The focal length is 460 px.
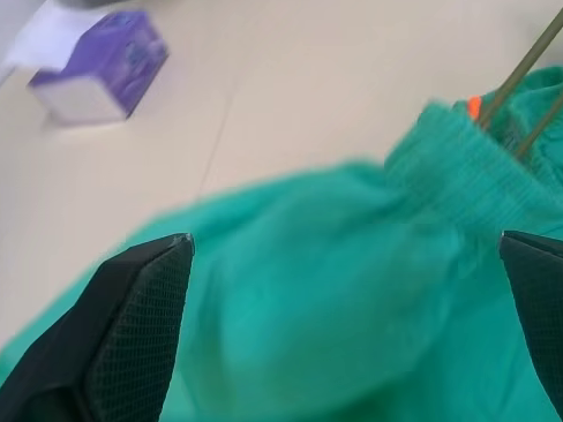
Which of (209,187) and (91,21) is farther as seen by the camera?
(91,21)

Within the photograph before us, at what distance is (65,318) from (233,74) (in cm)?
43.0

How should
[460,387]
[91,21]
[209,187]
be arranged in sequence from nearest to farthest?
[460,387], [209,187], [91,21]

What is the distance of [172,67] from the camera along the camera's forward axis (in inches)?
20.79

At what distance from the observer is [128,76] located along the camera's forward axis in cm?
49.7

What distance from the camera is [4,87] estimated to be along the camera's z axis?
654 mm

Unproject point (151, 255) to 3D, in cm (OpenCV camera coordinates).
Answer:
(-2.4, 0.8, 8.5)

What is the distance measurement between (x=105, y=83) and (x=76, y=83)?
0.03 m

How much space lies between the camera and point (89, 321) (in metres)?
0.07

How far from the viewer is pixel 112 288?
7.3cm

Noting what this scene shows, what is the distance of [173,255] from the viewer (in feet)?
0.30

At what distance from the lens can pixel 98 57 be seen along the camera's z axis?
46.8 cm

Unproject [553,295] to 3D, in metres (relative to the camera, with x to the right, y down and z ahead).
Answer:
(0.049, 0.015, 0.080)

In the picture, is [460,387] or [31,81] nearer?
[460,387]

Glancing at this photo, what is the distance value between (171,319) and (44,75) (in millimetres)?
468

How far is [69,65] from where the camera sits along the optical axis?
462 millimetres

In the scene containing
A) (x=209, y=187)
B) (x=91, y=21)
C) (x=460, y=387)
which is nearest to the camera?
(x=460, y=387)

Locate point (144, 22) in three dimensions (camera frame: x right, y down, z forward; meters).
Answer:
(-0.153, -0.212, 0.518)

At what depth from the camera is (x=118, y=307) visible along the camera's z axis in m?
0.07

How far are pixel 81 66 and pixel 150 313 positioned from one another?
1.476ft

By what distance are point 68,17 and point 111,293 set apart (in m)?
0.54

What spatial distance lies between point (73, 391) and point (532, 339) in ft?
0.27
